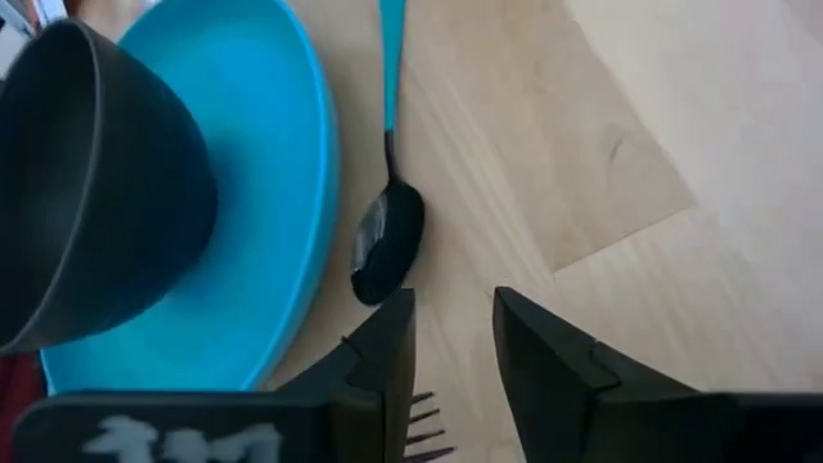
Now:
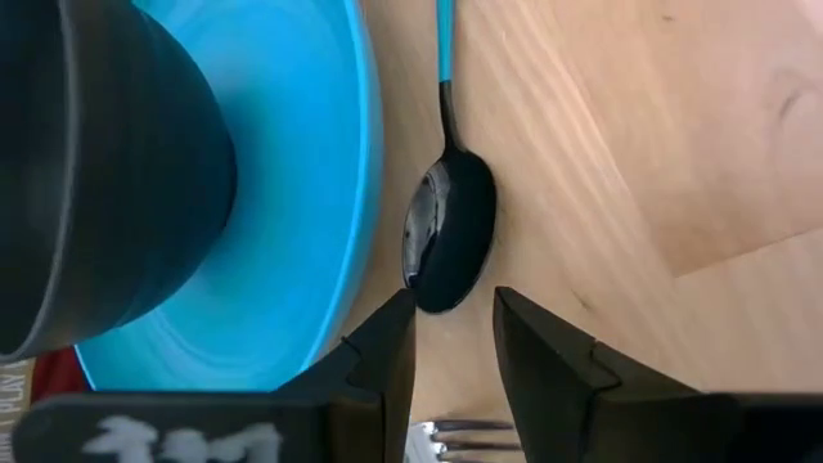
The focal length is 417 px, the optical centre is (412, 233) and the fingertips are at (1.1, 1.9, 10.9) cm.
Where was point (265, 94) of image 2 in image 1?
[246, 143]
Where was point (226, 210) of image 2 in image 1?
[206, 237]
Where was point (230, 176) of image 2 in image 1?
[212, 209]
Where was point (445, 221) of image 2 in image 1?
[381, 232]
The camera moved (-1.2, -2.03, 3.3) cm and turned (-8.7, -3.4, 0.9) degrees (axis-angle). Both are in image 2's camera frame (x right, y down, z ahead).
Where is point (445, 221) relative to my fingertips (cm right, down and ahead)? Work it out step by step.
In image 1: (381, 232)
Lens distortion: small
With the camera's turn undone = (381, 232) rotated by (8.7, 3.4, -0.9) degrees = (405, 169)
Shift in y = 169 − 221 = -52 px
Pixels from centre = 169 − 233 = -64 px
Depth = (focal length × move down − pixels from centre × move ahead) / shift = (417 × (-2.03) − (-64) × 3.3) / (-52) = (-846.51 − (-211.2)) / (-52) = -635.31 / (-52) = 12.2 cm
Right of the camera = (x − centre x) × depth / focal length = (445 − 412) × 12.2 / 417 = 1.0 cm
Down from the camera = (y − centre y) × depth / focal length = (221 − 233) × 12.2 / 417 = -0.4 cm
Offset = (right, down, depth) − fingertips = (1.0, -0.4, 12.2) − (1.1, 1.9, 10.9) = (-0.1, -2.3, 1.3) cm
Between the fingers? no
